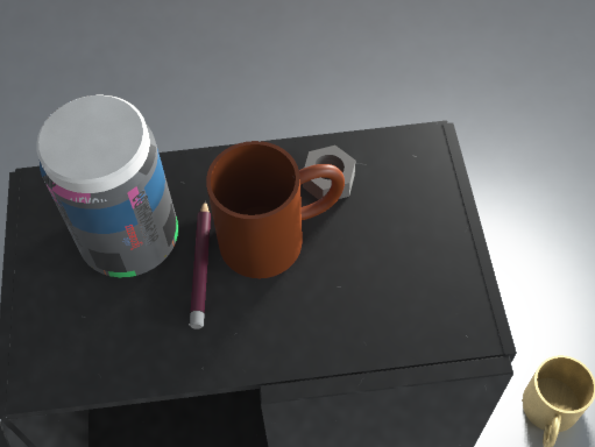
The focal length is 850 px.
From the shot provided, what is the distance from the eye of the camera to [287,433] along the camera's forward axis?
2.179ft

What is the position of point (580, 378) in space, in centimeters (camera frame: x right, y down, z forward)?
(36.2, 19.9, 109.1)

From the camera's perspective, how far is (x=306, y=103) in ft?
4.554

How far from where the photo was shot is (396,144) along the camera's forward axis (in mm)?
710

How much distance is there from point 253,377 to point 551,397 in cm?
64.2

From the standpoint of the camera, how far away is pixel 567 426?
1.088m

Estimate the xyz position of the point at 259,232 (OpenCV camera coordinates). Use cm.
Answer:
(-2.7, 0.6, 58.9)

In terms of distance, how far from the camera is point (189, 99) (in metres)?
1.397

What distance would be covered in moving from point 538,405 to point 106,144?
72.2cm

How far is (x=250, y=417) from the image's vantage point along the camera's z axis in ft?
2.798

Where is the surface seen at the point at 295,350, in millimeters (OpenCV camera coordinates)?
(-2, 93, 618)

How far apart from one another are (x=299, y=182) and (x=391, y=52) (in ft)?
2.967

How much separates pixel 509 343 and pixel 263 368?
179mm

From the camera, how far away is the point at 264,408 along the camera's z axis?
0.606 metres

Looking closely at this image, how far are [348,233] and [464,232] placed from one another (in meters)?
0.090

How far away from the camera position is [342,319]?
630 mm

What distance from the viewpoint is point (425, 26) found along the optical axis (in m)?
1.469
